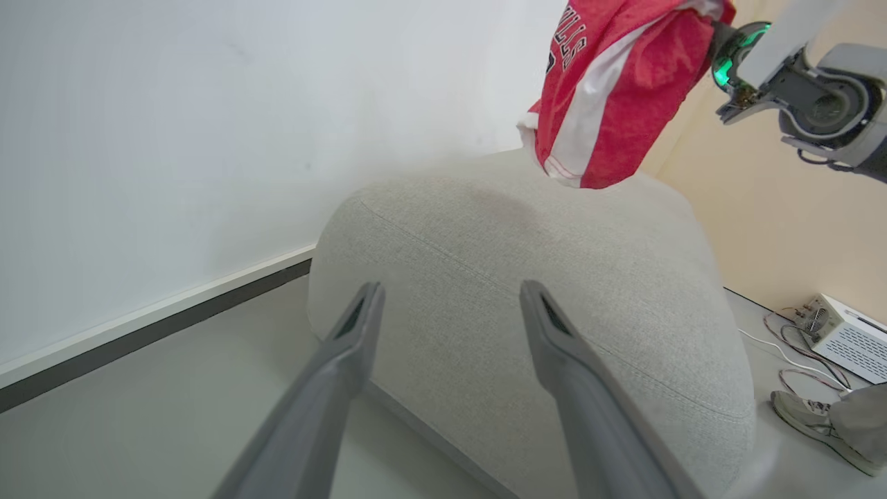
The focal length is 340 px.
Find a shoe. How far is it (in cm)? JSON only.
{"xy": [802, 413], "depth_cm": 80.3}
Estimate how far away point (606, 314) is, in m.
0.343
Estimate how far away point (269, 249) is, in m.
0.634
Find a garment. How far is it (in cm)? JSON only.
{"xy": [629, 44], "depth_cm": 24.3}
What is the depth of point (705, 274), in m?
0.468
